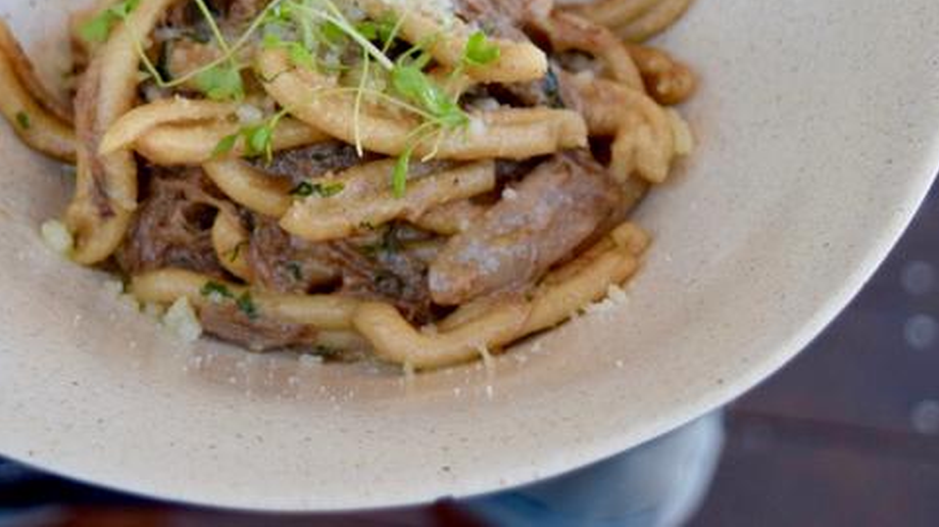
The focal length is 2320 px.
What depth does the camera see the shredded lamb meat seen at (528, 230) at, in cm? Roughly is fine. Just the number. 47
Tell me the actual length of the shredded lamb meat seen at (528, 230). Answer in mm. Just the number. 43
